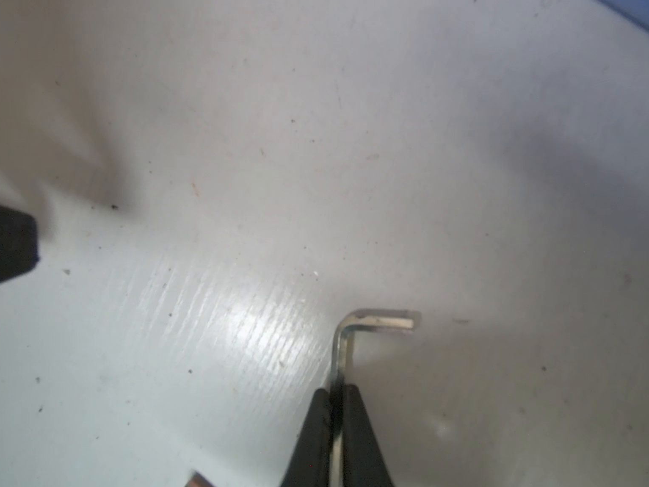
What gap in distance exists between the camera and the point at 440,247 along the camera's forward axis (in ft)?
0.29

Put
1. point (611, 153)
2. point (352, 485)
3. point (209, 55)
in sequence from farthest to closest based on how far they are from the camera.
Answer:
1. point (209, 55)
2. point (611, 153)
3. point (352, 485)

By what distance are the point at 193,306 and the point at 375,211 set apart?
0.07 m

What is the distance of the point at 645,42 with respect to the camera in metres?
0.08

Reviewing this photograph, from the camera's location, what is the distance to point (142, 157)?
0.345 feet

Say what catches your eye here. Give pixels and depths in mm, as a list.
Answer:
- silver hex key (358, 324): 94 mm

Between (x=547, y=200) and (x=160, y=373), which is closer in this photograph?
(x=547, y=200)

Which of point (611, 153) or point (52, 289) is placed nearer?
point (611, 153)

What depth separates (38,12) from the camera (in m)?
0.11

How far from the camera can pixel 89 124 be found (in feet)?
0.36

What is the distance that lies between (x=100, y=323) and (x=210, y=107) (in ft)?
0.28

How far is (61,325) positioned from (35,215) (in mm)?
41

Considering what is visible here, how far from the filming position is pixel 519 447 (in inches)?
3.40

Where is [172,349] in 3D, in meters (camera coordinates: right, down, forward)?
(-0.055, 0.036, 0.105)

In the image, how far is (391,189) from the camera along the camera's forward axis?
9.1 centimetres

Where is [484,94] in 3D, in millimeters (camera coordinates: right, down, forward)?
(50, -43, 86)

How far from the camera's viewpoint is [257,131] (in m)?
0.10

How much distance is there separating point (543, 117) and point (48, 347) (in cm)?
19.0
